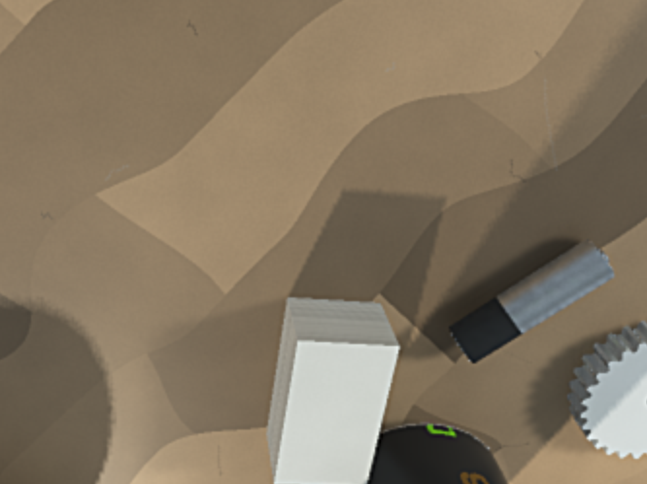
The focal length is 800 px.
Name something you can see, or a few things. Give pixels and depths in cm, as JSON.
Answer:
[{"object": "battery", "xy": [533, 300], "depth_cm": 25.2}, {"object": "block", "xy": [329, 391], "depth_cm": 23.9}]

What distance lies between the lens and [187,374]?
0.259 meters

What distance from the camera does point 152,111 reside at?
22.1 centimetres

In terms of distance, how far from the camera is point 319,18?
8.59 inches

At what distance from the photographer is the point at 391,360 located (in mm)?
238
